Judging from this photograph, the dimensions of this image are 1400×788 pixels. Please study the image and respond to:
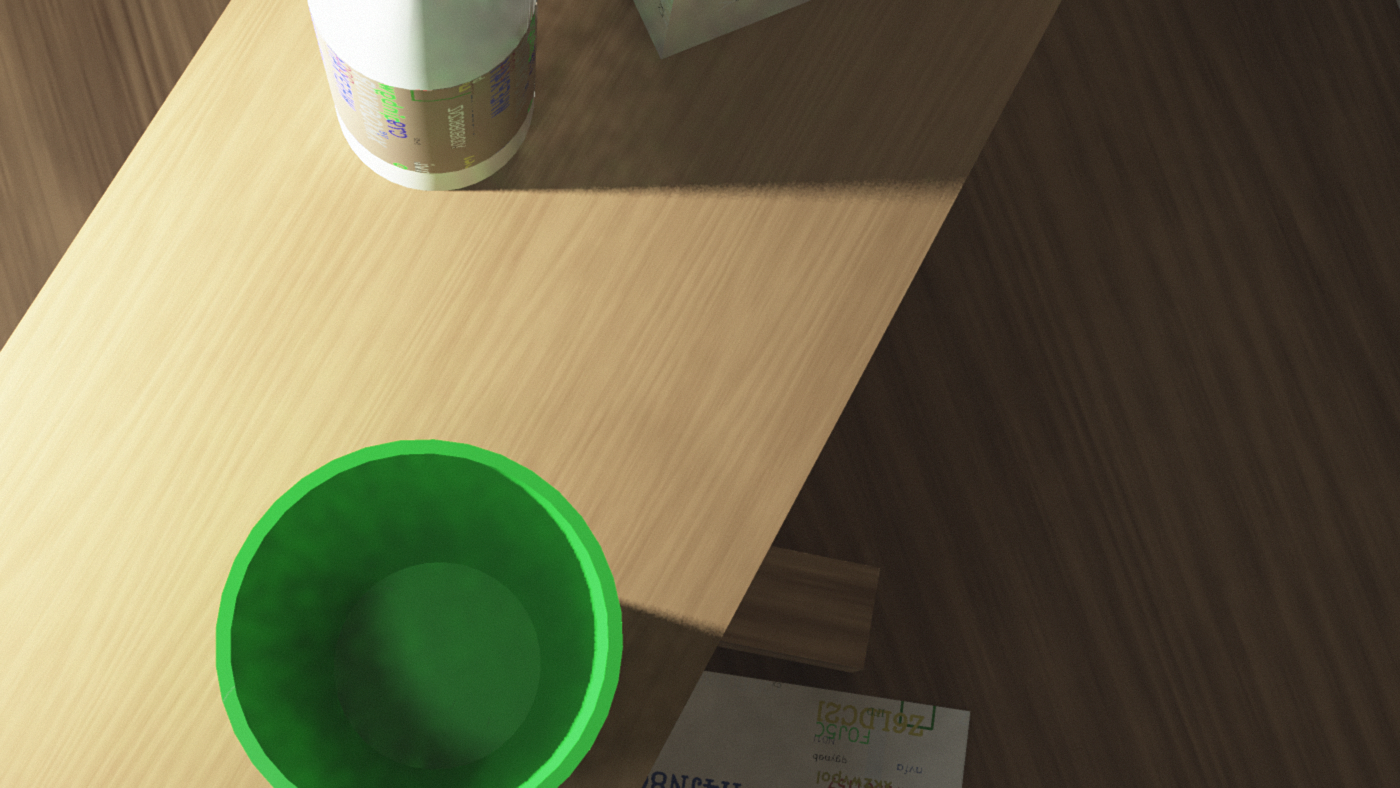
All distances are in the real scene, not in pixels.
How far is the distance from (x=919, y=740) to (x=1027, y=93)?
350 millimetres

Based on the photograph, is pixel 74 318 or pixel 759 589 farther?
pixel 759 589

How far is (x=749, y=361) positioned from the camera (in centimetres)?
49.5

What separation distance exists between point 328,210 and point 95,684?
13.3 centimetres

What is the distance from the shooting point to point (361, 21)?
404 millimetres

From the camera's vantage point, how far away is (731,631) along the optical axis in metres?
0.903

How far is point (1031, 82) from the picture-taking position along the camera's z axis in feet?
3.316

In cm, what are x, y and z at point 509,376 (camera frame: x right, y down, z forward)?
(-4.9, -0.5, 48.8)

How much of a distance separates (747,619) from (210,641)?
1.522 feet

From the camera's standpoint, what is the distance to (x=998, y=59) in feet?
1.703

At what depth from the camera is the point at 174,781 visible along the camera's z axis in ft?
1.507

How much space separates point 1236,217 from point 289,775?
2.466ft

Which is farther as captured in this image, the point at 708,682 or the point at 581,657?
the point at 708,682

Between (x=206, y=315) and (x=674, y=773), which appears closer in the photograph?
(x=206, y=315)

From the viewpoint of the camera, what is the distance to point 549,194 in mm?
499

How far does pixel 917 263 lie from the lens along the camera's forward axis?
505 mm

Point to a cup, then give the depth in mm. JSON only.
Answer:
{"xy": [419, 626], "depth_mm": 469}

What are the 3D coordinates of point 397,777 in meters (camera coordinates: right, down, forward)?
(-0.071, 0.089, 0.438)
